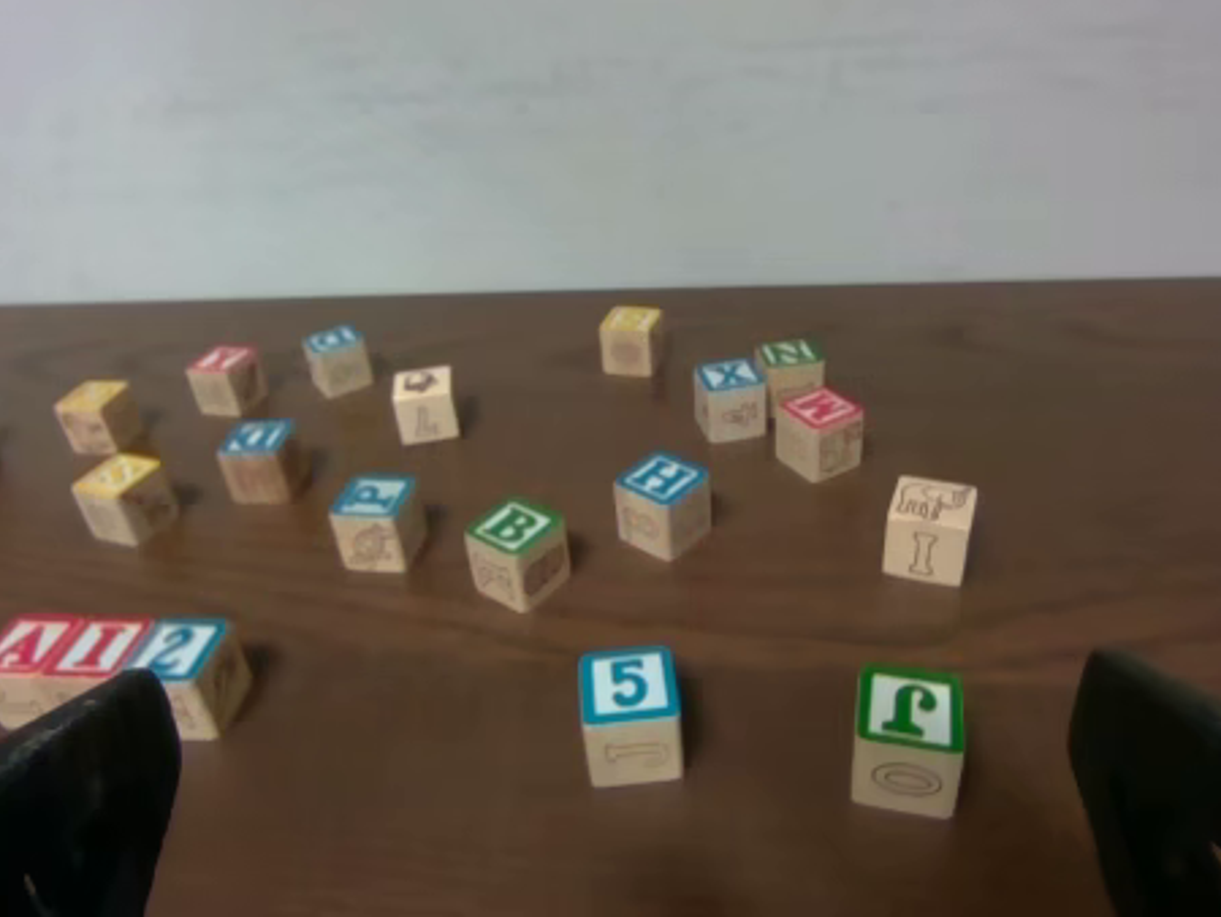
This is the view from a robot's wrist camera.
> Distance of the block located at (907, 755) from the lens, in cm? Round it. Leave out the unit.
25
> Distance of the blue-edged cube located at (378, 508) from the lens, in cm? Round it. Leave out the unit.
37
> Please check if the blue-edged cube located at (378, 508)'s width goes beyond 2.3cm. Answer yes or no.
yes
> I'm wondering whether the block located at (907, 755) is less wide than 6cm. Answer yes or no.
yes
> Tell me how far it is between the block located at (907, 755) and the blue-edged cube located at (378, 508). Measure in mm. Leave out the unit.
227
